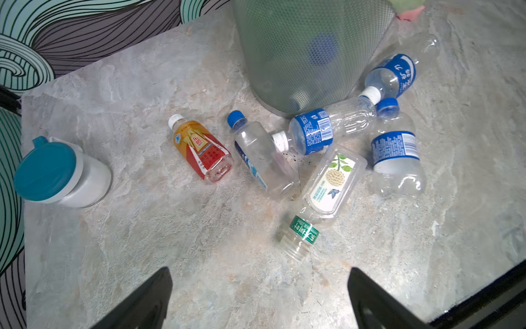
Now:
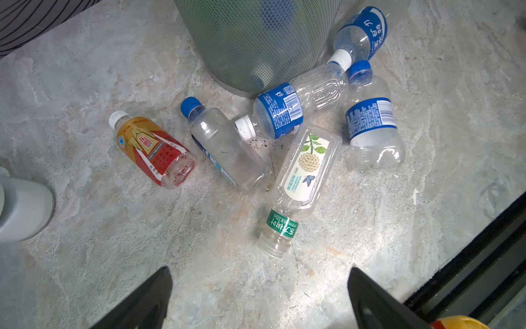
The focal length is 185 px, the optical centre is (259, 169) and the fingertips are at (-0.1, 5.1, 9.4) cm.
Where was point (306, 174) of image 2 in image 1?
[332, 188]
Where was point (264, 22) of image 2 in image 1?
[311, 57]
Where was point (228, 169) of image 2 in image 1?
[261, 174]
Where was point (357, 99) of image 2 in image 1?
[383, 130]
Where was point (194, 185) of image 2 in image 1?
[228, 185]
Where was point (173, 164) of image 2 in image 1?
[217, 162]
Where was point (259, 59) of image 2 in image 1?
[300, 87]
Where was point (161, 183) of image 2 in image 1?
[205, 177]
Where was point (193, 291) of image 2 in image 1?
[215, 279]
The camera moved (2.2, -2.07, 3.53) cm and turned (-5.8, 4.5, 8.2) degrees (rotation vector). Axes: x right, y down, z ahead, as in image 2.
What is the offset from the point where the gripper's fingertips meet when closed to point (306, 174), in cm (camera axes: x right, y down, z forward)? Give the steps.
In image 1: (332, 188)
Lens distortion: small, but non-square pixels can throw off triangulation
Estimated depth ≈ 21.9 cm
Right of the camera = (x − centre x) × depth ÷ focal length = (306 − 259) × 21.9 ÷ 185 = 5.6 cm
Down from the camera = (y − centre y) × depth ÷ focal length = (174 − 169) × 21.9 ÷ 185 = 0.6 cm
Offset = (right, down, depth) − fingertips = (5.6, 0.6, 21.9) − (-0.1, 5.1, 9.4) = (5.7, -4.5, 12.5) cm
Between the fingers? no
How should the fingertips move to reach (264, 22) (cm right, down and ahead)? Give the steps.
In image 1: (311, 57)
Lens distortion: small, but non-square pixels can throw off triangulation
Estimated depth ≈ 19.0 cm
Right of the camera ≈ 0.6 cm
Down from the camera ≈ -14.2 cm
Offset = (right, down, depth) − fingertips = (0.6, -14.2, 19.0) − (-0.1, 5.1, 9.4) = (0.7, -19.3, 9.6) cm
Between the fingers? no
